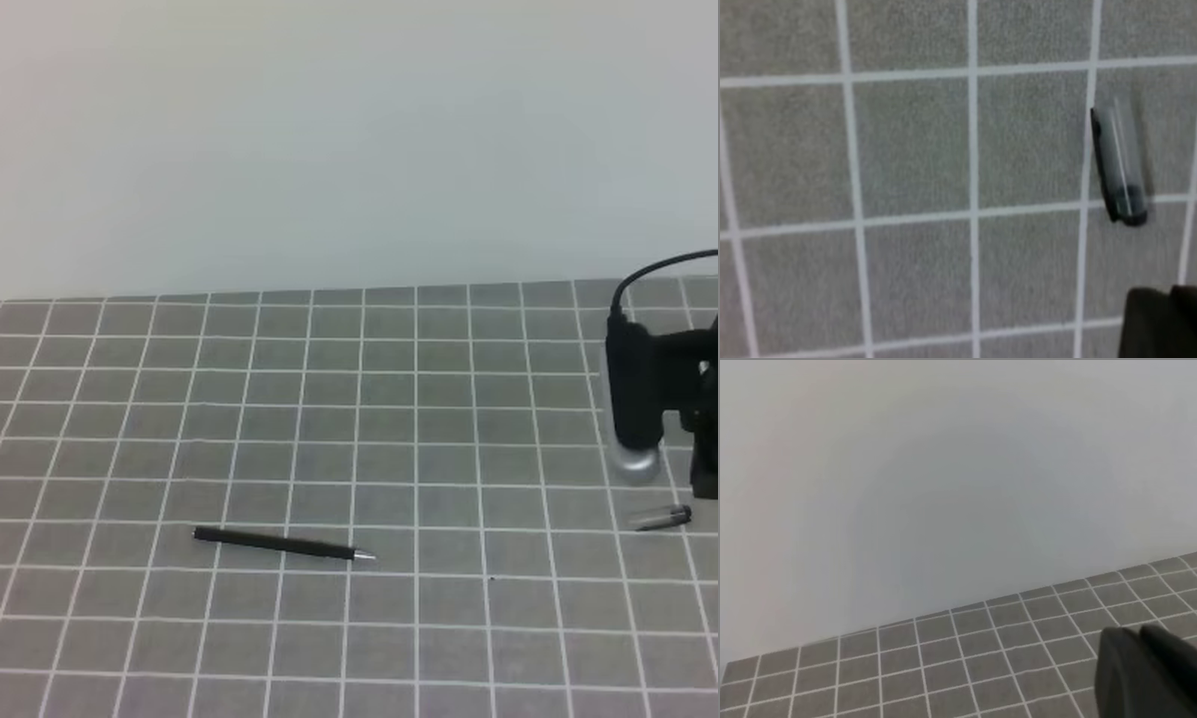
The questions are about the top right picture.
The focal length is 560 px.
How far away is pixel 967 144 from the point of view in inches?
7.19

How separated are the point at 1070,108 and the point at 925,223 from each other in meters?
0.061

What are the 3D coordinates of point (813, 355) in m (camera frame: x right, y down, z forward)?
(-0.051, 0.062, 0.197)

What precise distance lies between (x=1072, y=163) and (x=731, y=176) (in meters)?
0.110

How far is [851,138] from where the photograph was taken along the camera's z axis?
0.175 metres

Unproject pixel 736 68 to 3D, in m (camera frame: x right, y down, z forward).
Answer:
(-0.064, -0.032, 0.161)

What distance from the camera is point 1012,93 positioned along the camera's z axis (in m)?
0.180

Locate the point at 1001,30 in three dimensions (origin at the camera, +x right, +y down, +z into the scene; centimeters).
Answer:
(1.3, -4.5, 17.2)

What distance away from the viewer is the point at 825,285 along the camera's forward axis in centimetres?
18.9

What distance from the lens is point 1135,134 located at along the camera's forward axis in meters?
0.189

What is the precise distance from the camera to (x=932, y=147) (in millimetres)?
181

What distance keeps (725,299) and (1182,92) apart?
16.5 centimetres

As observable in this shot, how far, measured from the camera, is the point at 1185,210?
20.5cm

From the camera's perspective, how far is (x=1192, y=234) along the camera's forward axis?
20.8 cm

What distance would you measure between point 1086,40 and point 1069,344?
0.366ft

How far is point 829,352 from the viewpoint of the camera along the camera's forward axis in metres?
0.197

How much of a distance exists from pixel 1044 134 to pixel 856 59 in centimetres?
6.5

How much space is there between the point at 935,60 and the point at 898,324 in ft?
0.305
